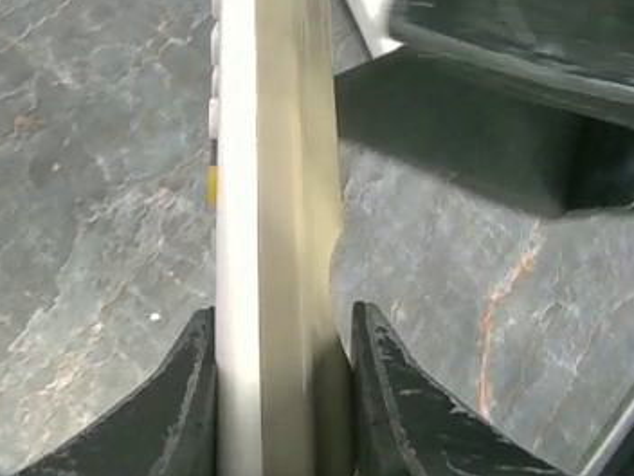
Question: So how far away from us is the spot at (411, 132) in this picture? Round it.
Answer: Depth: 21 centimetres.

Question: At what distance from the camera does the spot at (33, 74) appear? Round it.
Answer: Roughly 32 centimetres from the viewpoint.

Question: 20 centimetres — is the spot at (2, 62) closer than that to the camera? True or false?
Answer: false

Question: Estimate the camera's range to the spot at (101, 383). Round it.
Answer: Close to 32 centimetres.

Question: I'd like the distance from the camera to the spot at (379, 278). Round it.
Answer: Somewhere near 41 centimetres.

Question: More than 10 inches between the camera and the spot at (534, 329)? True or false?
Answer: true

